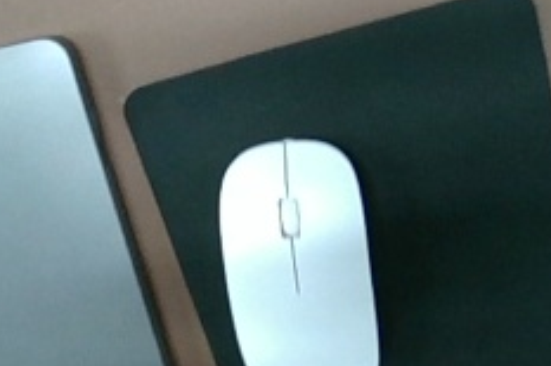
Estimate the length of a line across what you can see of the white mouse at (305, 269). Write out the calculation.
Physical span ≈ 5.8 cm
Opposite edges: (225, 279), (371, 262)
Span in pixels = √((371 - 225)² + (279 - 262)²) = 147 px
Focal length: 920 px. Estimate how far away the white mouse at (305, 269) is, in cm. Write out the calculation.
Depth = focal length × physical span / span in pixels = 920 × 5.8 / 147 = 36.3 cm
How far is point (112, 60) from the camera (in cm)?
35.7
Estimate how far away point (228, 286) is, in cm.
36.6
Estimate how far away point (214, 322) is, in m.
0.397
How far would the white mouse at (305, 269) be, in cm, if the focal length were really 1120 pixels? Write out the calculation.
Depth = focal length × physical span / span in pixels = 1120 × 5.8 / 147 = 44.2 cm
